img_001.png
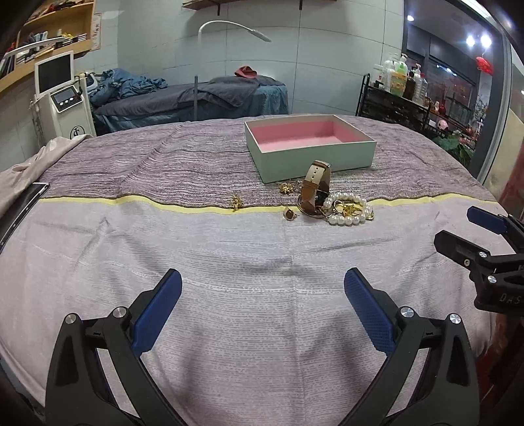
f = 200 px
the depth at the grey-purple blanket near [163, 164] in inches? Approximately 12.9in.
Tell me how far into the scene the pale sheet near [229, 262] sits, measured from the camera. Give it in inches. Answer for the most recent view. Estimated at 6.8in.
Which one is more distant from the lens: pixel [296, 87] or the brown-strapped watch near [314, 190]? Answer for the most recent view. pixel [296, 87]
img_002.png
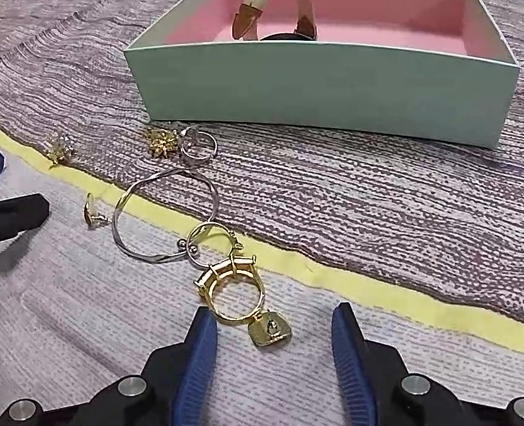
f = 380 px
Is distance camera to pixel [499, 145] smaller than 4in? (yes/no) no
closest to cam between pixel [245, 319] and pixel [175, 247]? That would be pixel [245, 319].
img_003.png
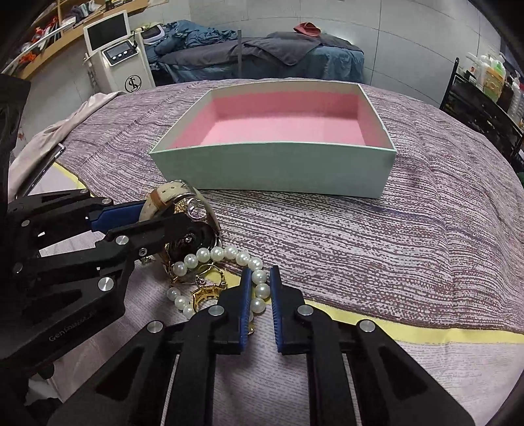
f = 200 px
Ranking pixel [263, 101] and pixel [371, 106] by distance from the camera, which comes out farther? That would be pixel [263, 101].
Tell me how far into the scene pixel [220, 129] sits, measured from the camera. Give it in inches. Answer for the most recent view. 9.7in or so.
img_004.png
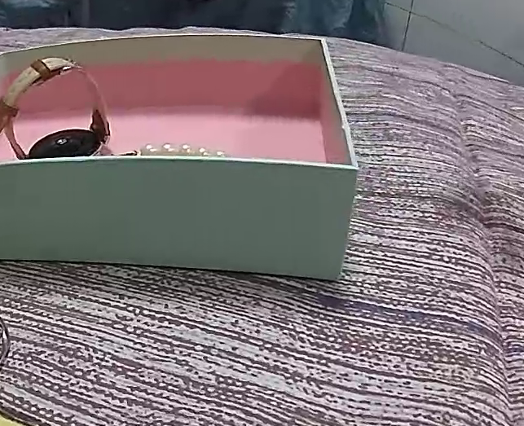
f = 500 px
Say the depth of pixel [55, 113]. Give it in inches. About 11.9in.
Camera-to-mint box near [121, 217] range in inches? Close to 6.9in.
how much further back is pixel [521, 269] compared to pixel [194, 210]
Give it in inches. 1.3in, approximately.
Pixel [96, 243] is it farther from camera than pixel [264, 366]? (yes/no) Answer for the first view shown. yes
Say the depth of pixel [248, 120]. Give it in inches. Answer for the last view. Roughly 11.4in from the viewpoint.
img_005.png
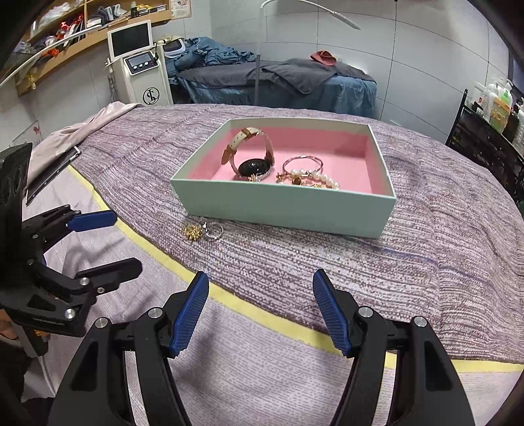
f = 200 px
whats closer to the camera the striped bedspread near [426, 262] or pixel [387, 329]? Pixel [387, 329] is nearer.
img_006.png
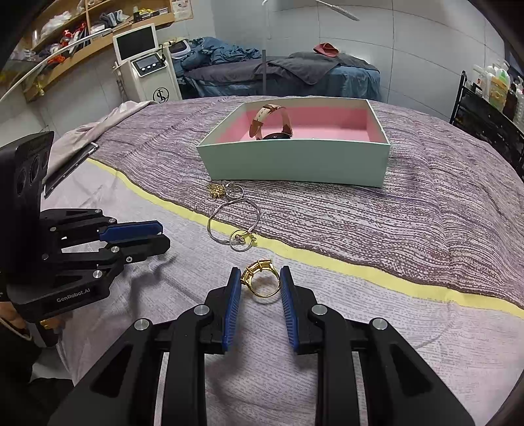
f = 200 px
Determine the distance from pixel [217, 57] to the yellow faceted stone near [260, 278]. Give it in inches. Just about 78.6in.
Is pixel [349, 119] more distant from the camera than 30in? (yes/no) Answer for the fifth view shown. no
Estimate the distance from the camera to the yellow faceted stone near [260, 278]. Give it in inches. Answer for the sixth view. The depth is 5.4in.
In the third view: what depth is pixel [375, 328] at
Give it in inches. Estimated at 2.5in.
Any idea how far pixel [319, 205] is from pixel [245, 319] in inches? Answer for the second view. 2.3in or so.
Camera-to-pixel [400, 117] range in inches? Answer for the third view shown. The camera is 8.2in from pixel [400, 117].
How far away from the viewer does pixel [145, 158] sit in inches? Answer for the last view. It's about 12.3in away.
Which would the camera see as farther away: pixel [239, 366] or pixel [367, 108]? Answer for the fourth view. Pixel [367, 108].
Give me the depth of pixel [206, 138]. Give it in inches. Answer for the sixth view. Its depth is about 8.6in.
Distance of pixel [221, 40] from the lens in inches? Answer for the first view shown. 46.6in from the camera.
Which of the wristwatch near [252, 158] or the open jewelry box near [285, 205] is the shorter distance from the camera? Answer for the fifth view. That's the open jewelry box.
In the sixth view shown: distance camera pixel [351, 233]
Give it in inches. Close to 5.8in.
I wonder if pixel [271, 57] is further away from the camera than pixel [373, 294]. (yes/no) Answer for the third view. yes
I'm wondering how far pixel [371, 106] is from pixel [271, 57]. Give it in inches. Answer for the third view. Roughly 28.2in.
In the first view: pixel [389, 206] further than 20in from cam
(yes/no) no
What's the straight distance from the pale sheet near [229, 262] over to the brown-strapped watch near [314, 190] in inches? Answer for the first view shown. roughly 4.4in
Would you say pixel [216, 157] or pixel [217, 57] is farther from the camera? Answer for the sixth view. Pixel [217, 57] lies farther out.
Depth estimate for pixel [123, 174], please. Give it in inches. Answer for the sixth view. Close to 11.0in.
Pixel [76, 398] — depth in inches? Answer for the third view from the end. Maybe 5.4in.
